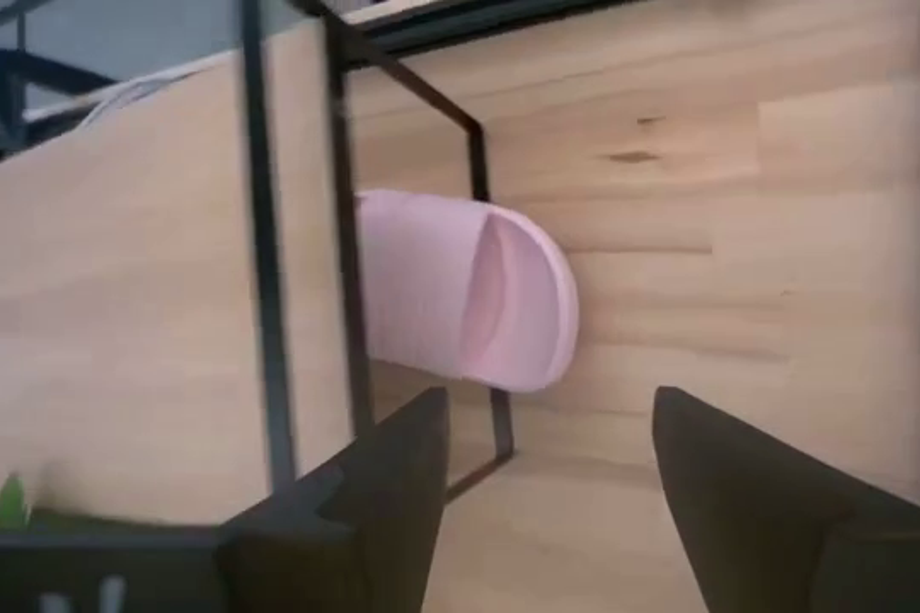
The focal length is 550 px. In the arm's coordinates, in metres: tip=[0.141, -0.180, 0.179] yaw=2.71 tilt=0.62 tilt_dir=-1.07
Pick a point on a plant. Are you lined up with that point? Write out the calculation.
Plant: at (5, 511)
Where the gripper would land if it went straight down: (718, 346)
Error right in the image ≈ -0.311 m
Error up in the image ≈ -0.085 m
Image right, in the arm's axes = (cos(yaw), sin(yaw)) = (cos(2.71), sin(2.71)) = (-0.908, 0.418)
Image up, in the arm's axes = (-sin(yaw), cos(yaw)) = (-0.418, -0.908)
Move = error right × image right + error up × image up = -0.311 × (-0.908, 0.418) + (-0.085) × (-0.418, -0.908) = (0.318, -0.053) m
Target = tip + move = (0.141, -0.180) + (0.318, -0.053) = (0.459, -0.233) m
Distance to move = √(0.318² + (-0.053)²) = 0.322 m
Lined up (within 0.02 m)? 0.322 ≥ 0.02, so no
